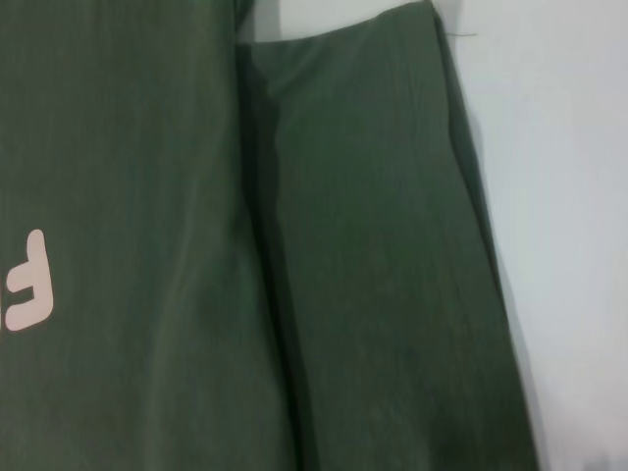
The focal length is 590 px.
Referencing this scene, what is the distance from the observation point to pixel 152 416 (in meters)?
0.256

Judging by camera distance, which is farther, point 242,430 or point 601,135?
point 242,430

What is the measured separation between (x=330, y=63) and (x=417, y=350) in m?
0.116

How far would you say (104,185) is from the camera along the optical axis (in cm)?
28.6

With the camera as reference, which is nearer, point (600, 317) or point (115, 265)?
point (600, 317)

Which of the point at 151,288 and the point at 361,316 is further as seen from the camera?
the point at 151,288

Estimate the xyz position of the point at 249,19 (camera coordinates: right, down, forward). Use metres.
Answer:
(-0.030, -0.095, 0.260)

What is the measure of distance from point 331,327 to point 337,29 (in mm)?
118

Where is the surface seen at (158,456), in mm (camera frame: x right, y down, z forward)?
(-68, 92, 252)

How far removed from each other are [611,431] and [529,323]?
1.55 inches

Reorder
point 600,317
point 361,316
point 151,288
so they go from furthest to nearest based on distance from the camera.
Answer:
point 151,288, point 361,316, point 600,317

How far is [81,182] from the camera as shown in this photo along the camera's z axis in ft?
0.960

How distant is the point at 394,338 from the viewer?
0.215 meters

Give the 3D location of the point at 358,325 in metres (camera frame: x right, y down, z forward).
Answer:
(0.015, 0.033, 0.222)

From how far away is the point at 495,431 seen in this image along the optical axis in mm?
197

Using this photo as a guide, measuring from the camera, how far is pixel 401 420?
0.211 meters

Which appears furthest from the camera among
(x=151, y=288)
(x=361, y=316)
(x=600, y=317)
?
(x=151, y=288)

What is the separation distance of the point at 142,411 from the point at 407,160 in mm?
156

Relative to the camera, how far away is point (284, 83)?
0.245 meters

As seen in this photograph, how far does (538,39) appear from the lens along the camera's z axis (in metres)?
0.205

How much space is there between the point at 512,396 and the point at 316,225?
9.4 centimetres

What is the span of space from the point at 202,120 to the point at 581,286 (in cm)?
16.7

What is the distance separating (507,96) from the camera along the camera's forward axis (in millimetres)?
208
